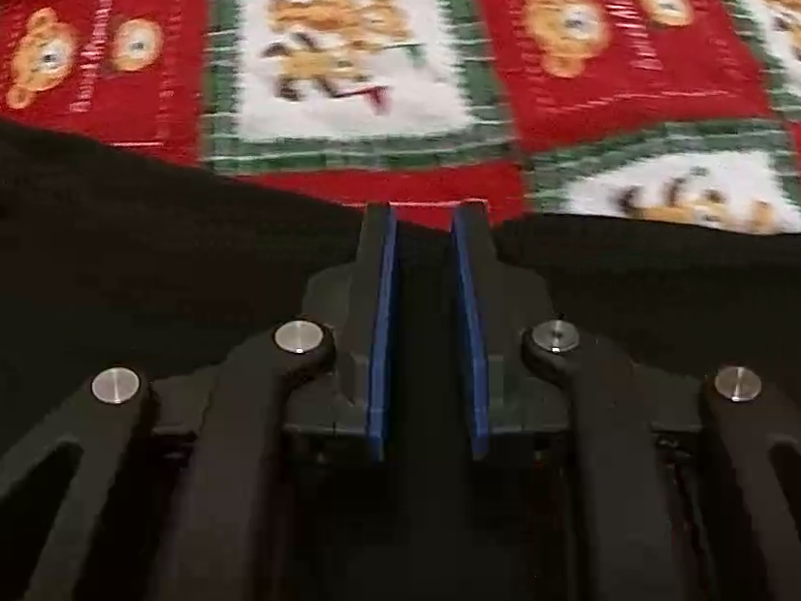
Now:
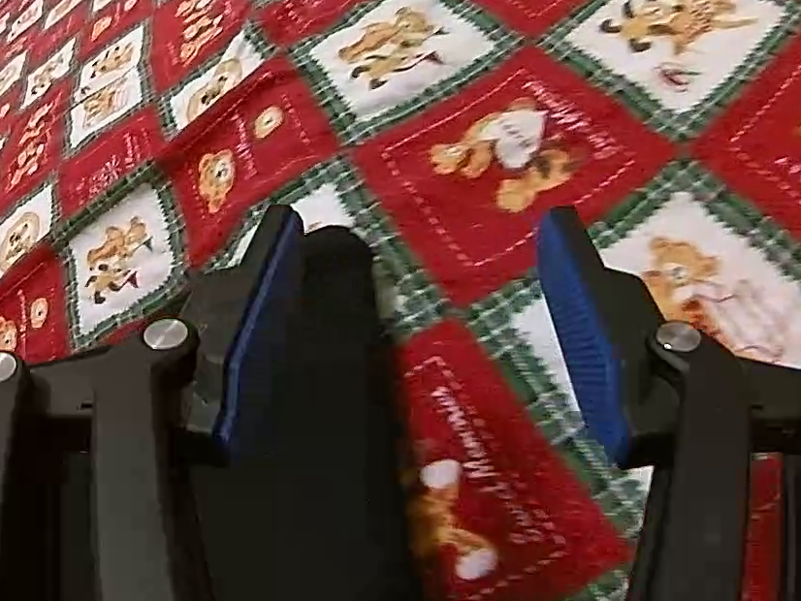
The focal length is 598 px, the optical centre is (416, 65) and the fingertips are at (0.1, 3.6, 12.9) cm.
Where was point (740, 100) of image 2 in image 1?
out of view
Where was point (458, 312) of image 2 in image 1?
out of view
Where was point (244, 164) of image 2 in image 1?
[631, 41]
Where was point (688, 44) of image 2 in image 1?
out of view
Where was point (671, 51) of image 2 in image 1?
out of view
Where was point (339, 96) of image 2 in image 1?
[763, 40]
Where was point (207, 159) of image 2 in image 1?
out of view
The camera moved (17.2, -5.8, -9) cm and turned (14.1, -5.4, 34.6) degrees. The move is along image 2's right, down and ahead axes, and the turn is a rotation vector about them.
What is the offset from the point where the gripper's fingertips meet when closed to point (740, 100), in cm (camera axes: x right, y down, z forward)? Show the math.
Match in image 1: out of view, so can't triangulate
Depth ~ 20.0 cm
Right of the camera ~ 12.1 cm
Down from the camera ~ 1.3 cm
Offset = (right, down, depth) - fingertips = (12.1, 1.3, 20.0) - (0.1, 3.6, 12.9) = (12.0, -2.3, 7.1) cm
Is that point where the fingertips would close? no
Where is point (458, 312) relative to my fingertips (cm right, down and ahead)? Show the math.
Match in image 1: out of view, so can't triangulate
Depth ~ 18.1 cm
Right of the camera ~ 1.3 cm
Down from the camera ~ 8.0 cm
Offset = (right, down, depth) - fingertips = (1.3, 8.0, 18.1) - (0.1, 3.6, 12.9) = (1.2, 4.4, 5.2) cm
Is that point where the fingertips would close? no
